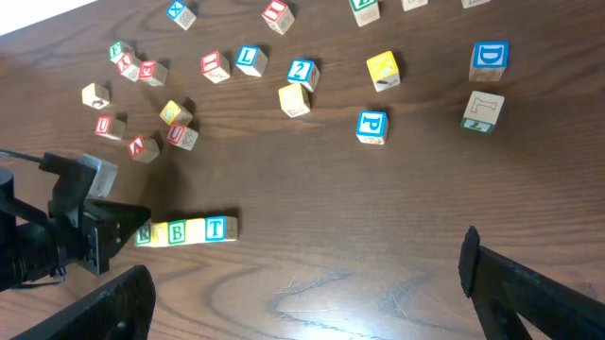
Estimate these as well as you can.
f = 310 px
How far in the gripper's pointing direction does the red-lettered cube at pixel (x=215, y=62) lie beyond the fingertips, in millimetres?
396 mm
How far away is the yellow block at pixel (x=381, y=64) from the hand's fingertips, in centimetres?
31.6 cm
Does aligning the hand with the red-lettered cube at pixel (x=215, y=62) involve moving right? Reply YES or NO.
NO
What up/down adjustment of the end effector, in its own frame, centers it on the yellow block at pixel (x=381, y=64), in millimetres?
34 mm up
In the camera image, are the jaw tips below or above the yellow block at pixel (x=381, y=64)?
below
